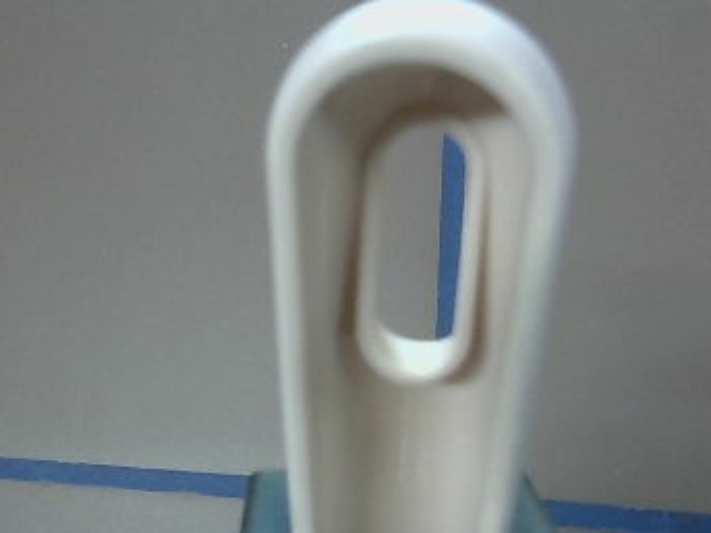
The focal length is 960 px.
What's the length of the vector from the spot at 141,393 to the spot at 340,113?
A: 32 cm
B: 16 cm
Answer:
A
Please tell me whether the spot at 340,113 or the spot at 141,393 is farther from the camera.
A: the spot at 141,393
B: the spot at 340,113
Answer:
A
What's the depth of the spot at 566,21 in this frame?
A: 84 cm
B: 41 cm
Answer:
B
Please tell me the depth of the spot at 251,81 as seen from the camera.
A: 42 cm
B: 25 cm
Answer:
A
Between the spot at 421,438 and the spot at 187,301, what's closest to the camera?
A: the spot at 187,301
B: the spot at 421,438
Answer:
B
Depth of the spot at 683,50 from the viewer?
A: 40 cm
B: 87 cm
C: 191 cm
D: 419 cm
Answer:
A
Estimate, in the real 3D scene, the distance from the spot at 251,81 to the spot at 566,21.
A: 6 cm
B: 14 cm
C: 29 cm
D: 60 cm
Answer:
B
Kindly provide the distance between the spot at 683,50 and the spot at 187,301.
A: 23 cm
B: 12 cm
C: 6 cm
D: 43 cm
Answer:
A
